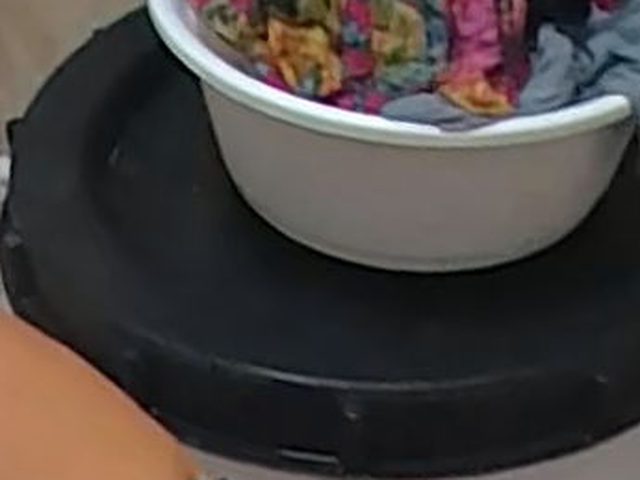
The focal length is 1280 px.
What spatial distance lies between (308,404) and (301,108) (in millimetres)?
162

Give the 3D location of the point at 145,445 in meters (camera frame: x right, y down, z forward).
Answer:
(-0.055, 0.064, 0.410)

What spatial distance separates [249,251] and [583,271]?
218 mm

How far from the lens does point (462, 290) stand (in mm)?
792

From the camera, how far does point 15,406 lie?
1.273 feet

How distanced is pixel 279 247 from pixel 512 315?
6.08 inches

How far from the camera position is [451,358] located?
808mm

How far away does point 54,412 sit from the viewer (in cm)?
39.5

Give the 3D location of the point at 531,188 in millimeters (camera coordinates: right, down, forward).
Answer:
(119, -29, 713)

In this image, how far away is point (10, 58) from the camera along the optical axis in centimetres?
112.9

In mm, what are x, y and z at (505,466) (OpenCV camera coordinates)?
(105, 127, 730)

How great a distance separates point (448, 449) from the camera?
0.720 meters

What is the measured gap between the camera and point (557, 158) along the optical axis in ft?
2.276

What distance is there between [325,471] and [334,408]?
47 mm

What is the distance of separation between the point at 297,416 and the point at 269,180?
0.151 meters

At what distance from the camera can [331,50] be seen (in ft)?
2.316

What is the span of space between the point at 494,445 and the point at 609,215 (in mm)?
150

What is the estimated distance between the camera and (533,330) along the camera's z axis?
784mm
